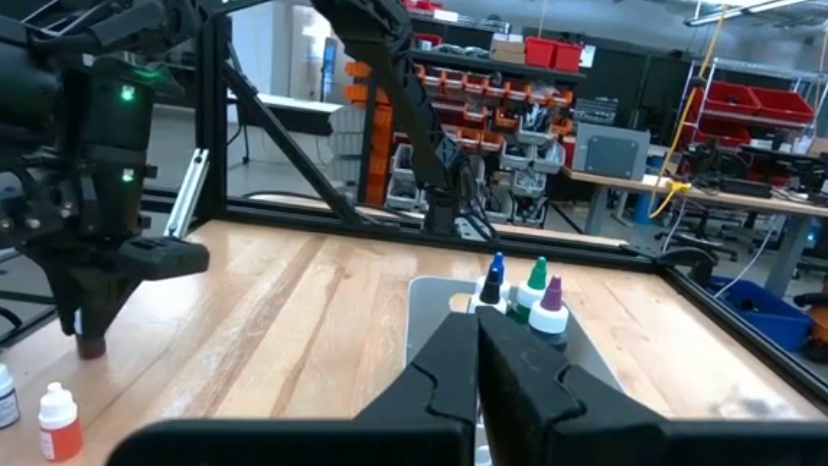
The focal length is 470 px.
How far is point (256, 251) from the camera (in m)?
0.632
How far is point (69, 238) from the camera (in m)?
0.326
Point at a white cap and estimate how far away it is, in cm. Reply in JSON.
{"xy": [56, 404], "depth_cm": 27.1}
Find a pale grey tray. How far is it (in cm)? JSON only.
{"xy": [432, 292], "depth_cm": 41.8}
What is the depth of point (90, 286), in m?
0.340
